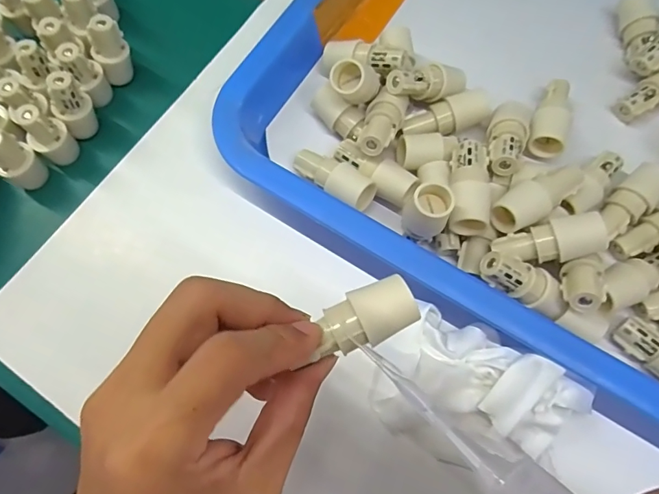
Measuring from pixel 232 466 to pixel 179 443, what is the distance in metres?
0.03

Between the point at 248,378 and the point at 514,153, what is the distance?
7.82 inches

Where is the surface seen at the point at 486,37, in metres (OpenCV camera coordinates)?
(0.152, -0.203, 0.447)

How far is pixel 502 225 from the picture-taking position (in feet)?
0.83

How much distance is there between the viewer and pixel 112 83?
30.6 centimetres

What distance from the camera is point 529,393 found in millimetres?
223

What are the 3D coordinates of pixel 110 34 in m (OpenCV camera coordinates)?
(-0.140, -0.136, 0.283)

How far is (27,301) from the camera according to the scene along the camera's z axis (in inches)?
10.55

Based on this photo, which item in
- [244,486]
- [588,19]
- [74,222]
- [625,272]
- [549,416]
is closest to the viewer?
[244,486]

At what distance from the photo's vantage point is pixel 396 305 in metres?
0.17

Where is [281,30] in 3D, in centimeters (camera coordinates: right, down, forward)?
(-3.1, -13.6, 28.4)

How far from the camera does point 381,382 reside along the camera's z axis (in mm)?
250

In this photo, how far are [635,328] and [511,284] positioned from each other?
0.07m

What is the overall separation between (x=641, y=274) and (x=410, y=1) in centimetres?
32.7

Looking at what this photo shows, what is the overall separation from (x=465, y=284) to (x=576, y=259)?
59mm

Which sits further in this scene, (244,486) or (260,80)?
(260,80)

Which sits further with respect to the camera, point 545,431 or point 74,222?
point 74,222

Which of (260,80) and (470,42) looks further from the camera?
(470,42)

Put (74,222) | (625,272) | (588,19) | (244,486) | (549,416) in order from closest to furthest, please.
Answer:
(244,486) < (549,416) < (625,272) < (74,222) < (588,19)

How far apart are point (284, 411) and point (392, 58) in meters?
0.22

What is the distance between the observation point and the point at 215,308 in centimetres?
15.4

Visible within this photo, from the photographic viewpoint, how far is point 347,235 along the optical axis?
0.25 m

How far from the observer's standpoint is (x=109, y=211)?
284 mm
